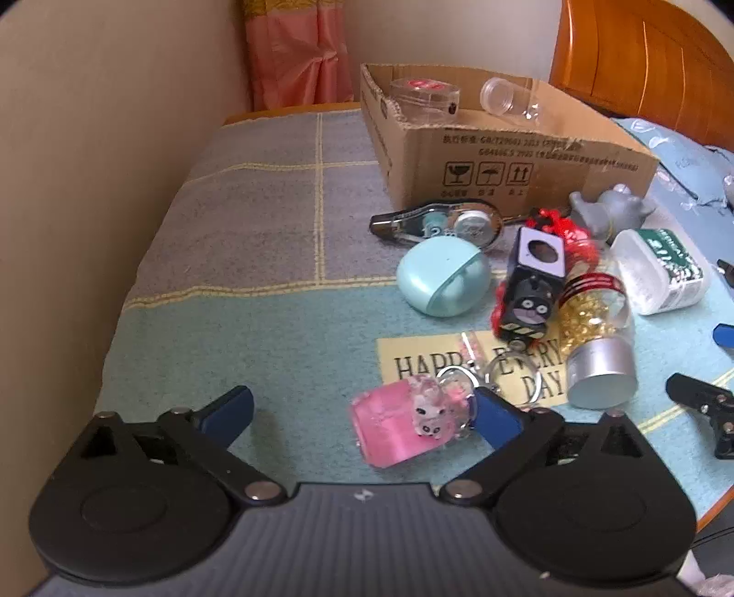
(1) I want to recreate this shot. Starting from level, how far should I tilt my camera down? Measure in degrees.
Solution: 51°
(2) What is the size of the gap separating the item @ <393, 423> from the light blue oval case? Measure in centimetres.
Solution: 5.0 cm
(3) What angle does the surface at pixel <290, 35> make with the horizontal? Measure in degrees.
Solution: 79°
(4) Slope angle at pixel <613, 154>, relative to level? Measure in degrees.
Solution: 87°
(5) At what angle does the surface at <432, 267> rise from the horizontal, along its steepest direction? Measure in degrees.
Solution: 7°
